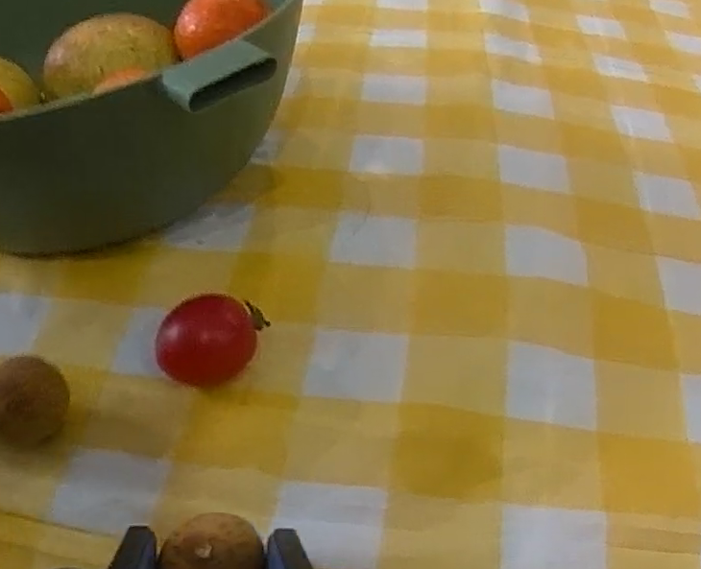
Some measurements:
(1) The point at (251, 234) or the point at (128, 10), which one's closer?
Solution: The nearer one is the point at (251, 234).
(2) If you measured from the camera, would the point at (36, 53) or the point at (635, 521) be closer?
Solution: Looks like the point at (635, 521).
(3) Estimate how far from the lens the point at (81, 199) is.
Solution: Its depth is about 22 cm.
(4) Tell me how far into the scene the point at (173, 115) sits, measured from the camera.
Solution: It's roughly 21 cm from the lens.
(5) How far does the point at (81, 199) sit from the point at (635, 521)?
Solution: Approximately 20 cm.
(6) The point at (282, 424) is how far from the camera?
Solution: Around 21 cm.
